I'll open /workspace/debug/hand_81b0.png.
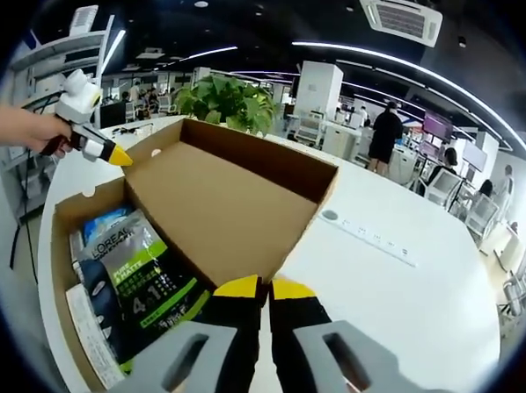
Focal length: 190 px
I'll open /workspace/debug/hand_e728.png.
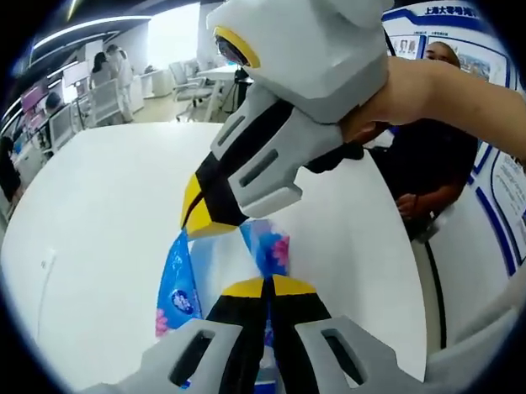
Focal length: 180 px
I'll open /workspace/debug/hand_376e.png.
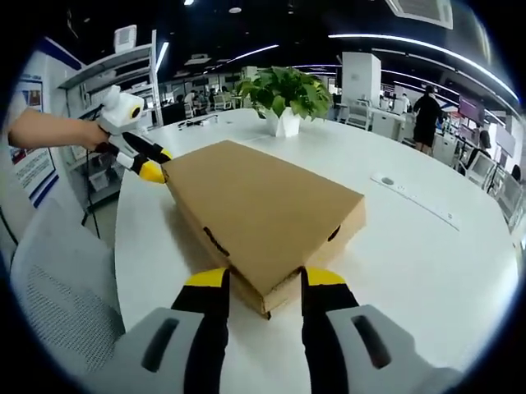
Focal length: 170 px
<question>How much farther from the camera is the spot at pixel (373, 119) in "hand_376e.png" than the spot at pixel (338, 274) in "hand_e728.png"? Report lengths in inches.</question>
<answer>86.0</answer>
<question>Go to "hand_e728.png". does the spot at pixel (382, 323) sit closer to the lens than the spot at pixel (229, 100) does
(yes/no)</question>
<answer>yes</answer>
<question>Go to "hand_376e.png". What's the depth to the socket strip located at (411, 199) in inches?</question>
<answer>12.0</answer>
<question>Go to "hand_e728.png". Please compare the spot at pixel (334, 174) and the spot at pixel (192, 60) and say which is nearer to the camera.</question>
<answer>spot at pixel (334, 174)</answer>
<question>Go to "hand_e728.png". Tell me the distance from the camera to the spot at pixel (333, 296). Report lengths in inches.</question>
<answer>6.1</answer>
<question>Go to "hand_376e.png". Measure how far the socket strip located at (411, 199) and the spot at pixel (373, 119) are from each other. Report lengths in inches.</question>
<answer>113.3</answer>
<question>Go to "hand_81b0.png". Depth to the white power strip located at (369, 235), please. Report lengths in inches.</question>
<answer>14.5</answer>
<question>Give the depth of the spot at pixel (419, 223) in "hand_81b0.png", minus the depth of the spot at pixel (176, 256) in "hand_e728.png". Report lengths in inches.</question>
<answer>12.8</answer>
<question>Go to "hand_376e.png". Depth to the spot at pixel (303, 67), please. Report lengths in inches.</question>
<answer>196.8</answer>
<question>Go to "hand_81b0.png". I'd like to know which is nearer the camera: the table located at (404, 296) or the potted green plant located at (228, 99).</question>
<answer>table</answer>
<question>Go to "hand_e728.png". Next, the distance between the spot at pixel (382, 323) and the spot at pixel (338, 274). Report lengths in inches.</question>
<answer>3.4</answer>
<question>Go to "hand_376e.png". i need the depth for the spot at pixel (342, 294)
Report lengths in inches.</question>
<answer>2.8</answer>
